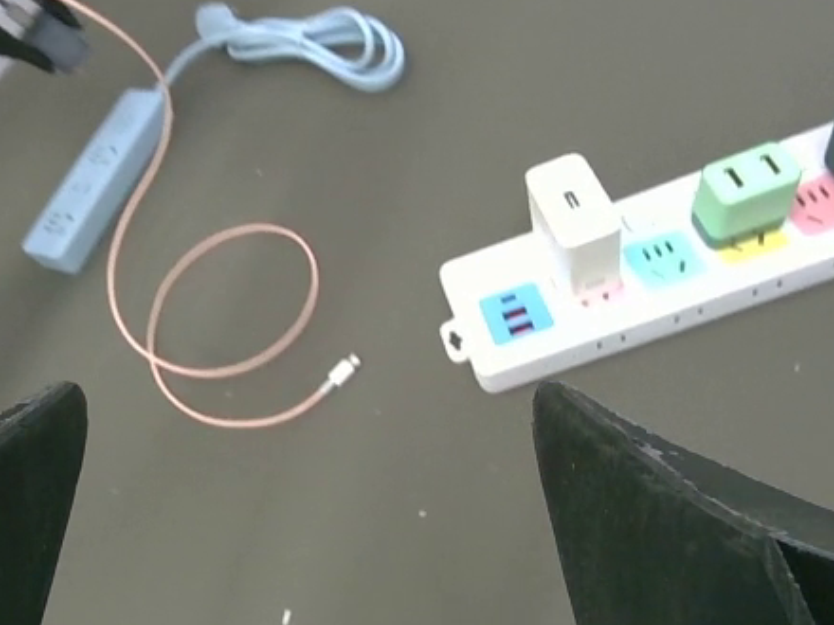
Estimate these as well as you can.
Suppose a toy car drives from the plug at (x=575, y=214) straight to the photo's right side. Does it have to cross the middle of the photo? no
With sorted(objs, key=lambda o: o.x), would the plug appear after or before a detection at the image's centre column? after
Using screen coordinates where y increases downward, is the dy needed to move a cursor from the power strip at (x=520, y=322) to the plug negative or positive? negative
